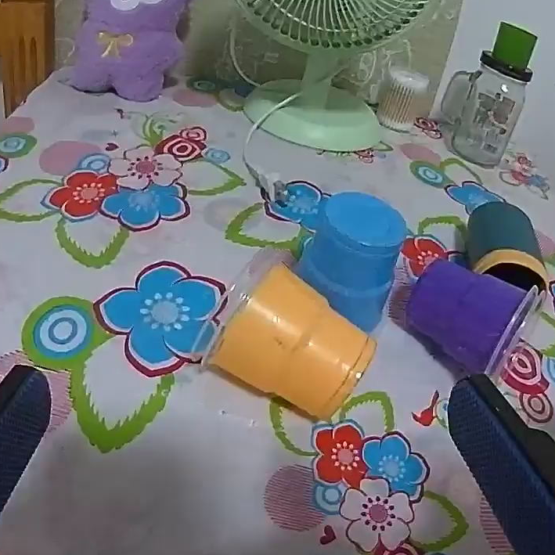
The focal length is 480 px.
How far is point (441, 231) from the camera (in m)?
0.433
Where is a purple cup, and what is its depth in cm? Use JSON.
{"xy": [472, 316], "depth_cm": 27.6}
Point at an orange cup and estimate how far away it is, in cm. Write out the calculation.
Location: (292, 340)
Edges: (262, 392), (329, 305)
Apparent span = √((329 − 262)² + (392 − 305)²) = 110 px
Physical span ≈ 5.7 cm
Depth = focal length × physical span / apparent span = 480 × 5.7 / 110 = 24.9 cm
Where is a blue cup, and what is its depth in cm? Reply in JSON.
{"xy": [351, 257], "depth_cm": 27.0}
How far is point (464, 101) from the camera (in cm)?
56.0
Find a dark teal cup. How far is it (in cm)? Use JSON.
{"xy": [507, 246], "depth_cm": 33.3}
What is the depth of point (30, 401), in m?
0.100
